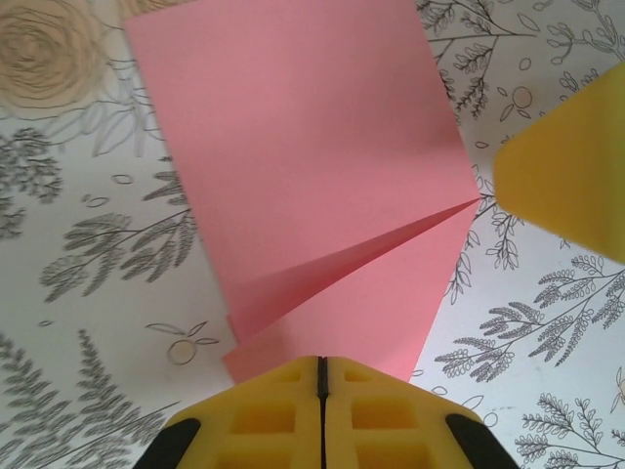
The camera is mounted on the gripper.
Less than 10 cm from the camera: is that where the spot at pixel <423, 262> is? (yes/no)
no
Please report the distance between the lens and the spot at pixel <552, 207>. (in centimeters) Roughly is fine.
8 cm
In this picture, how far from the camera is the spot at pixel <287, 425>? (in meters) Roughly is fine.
0.07 m
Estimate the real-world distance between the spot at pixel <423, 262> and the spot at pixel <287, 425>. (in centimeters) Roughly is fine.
9 cm
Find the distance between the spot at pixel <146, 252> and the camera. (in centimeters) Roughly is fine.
12 cm
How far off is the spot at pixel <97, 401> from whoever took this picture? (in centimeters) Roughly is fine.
12 cm
